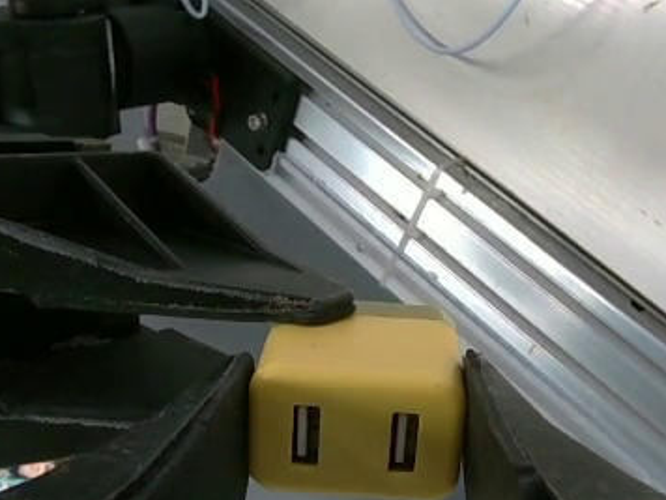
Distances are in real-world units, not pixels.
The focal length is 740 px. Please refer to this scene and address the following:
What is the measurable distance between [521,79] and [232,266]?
23.4cm

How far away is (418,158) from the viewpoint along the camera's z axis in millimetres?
410

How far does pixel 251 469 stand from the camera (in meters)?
0.136

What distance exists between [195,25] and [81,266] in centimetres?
36.6

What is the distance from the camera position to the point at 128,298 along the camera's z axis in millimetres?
153

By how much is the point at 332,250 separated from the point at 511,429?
0.385 metres

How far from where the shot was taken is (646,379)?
0.351 m

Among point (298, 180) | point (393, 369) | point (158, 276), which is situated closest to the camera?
point (393, 369)

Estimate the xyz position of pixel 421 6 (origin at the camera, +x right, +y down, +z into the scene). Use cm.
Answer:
(4.6, -12.5, 38.1)

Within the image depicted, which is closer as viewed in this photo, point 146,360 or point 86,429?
point 86,429

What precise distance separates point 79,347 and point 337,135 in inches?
10.94

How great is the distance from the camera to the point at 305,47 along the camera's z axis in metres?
0.444

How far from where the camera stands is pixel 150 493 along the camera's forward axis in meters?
0.083

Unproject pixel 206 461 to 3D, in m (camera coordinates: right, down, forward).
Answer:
(-0.018, 0.031, 0.107)

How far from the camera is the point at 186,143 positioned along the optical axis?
0.548 metres

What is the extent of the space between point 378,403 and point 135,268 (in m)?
0.059

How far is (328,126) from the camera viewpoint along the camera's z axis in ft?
1.478

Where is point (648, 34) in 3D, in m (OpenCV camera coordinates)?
(0.134, -0.091, 0.305)

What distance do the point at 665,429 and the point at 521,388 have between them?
0.266 ft

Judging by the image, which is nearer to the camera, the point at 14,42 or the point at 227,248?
the point at 227,248

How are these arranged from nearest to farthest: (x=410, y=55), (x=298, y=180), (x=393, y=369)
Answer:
(x=393, y=369) → (x=410, y=55) → (x=298, y=180)

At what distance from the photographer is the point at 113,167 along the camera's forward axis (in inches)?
7.63

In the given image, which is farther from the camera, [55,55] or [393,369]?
[55,55]
